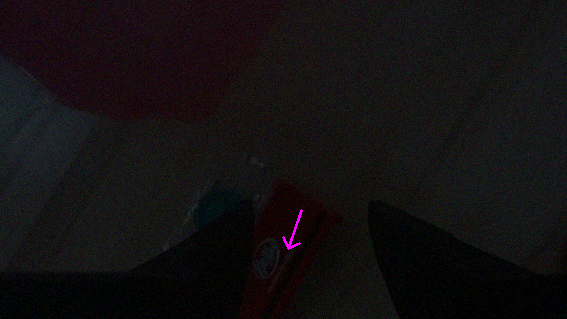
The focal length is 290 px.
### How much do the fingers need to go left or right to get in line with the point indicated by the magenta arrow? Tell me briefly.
9 mm left, roughly.

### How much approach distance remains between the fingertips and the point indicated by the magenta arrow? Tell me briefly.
The point indicated by the magenta arrow: 17 mm.

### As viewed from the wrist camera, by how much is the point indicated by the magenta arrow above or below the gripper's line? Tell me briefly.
29 mm down.

